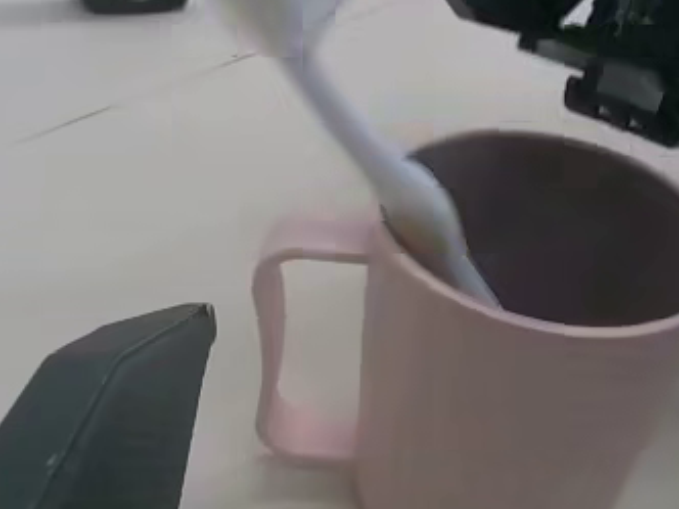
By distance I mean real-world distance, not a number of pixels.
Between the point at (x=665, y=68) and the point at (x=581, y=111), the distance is 2.9 cm.
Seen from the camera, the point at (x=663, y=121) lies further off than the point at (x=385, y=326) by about 4.0 cm.
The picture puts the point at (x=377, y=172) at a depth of 16.6 cm.
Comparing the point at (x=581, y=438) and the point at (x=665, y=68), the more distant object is the point at (x=665, y=68).
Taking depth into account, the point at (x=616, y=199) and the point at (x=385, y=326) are 7.6 cm apart.
